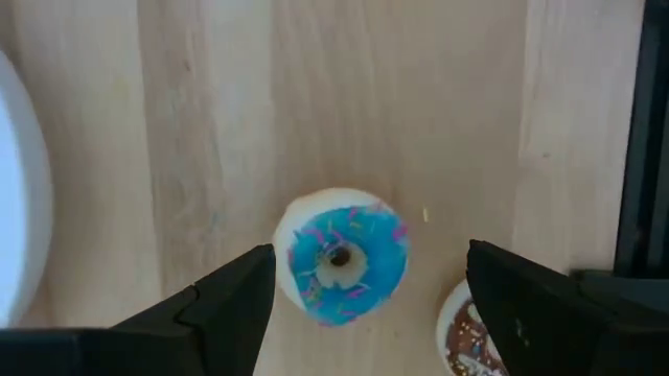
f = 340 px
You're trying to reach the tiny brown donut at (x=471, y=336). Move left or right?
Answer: right
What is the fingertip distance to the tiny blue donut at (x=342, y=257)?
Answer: 0.7 inches
